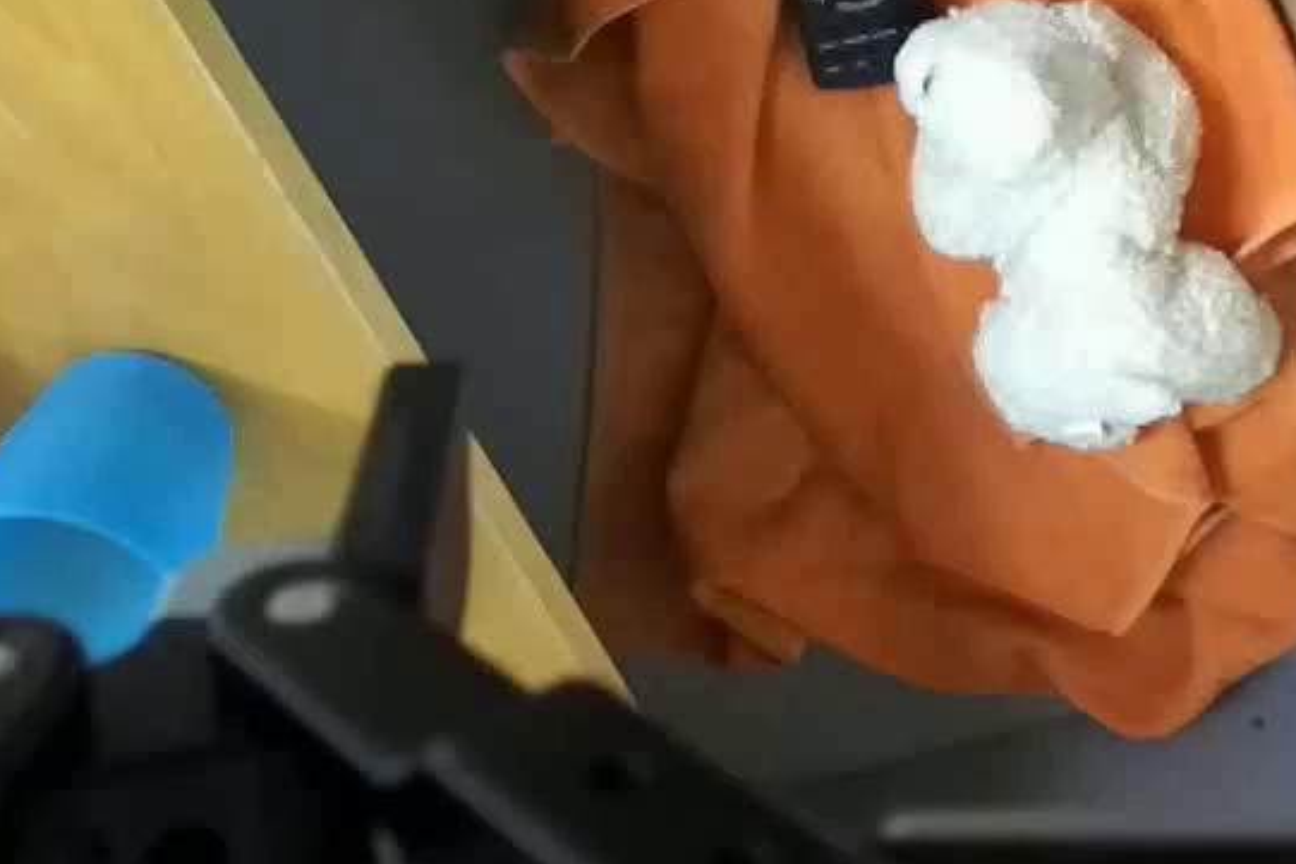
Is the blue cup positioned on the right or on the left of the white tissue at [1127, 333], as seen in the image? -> left
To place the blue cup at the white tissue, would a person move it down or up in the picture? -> up
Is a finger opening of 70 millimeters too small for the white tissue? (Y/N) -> Y
